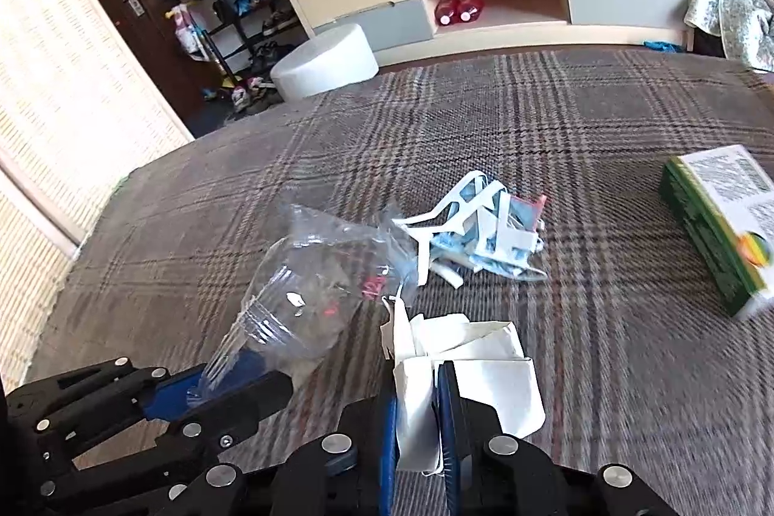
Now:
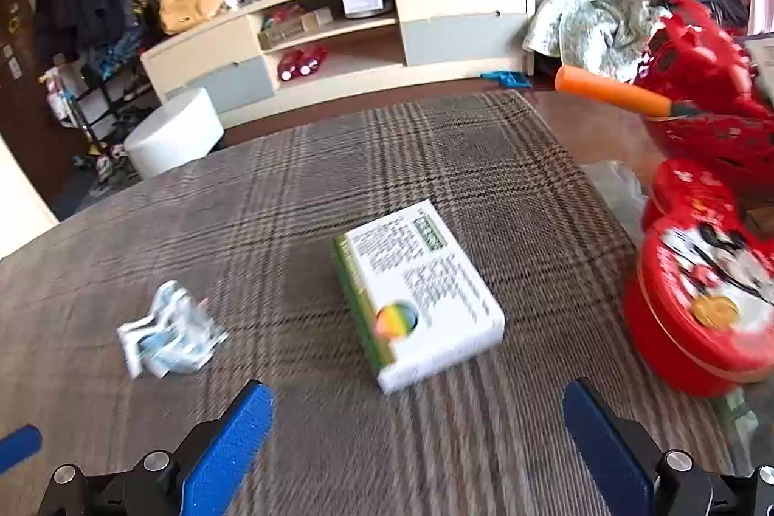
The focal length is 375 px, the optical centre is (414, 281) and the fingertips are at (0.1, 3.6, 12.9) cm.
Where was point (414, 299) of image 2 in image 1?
[764, 233]
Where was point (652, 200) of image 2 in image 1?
out of view
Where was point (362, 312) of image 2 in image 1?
[726, 235]
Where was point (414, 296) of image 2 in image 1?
[763, 230]
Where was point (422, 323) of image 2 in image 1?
out of view
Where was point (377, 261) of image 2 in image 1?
[722, 190]
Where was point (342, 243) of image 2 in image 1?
[679, 165]
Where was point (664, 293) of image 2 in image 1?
out of view
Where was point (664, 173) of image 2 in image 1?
out of view
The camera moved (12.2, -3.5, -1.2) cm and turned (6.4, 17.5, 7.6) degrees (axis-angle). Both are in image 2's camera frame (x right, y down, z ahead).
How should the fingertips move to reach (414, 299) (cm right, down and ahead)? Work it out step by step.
In image 1: (764, 233)
Lens distortion: too large to triangulate
Estimated depth ~ 18.0 cm
Right of the camera = (x - centre x) * depth / focal length = (414 - 414) * 18.0 / 375 = 0.0 cm
Down from the camera = (y - centre y) * depth / focal length = (299 - 281) * 18.0 / 375 = 0.9 cm
Offset = (right, down, depth) - fingertips = (0.0, 0.9, 18.0) - (0.1, 3.6, 12.9) = (-0.1, -2.7, 5.1) cm
Would the fingertips close on that exact spot? no
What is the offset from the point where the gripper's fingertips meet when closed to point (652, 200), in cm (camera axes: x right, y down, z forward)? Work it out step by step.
In image 1: out of view, so can't triangulate
Estimated depth ~ 19.2 cm
Right of the camera ~ 14.6 cm
Down from the camera ~ -5.0 cm
Offset = (right, down, depth) - fingertips = (14.6, -5.0, 19.2) - (0.1, 3.6, 12.9) = (14.5, -8.6, 6.3) cm
Would the fingertips close on that exact spot? no
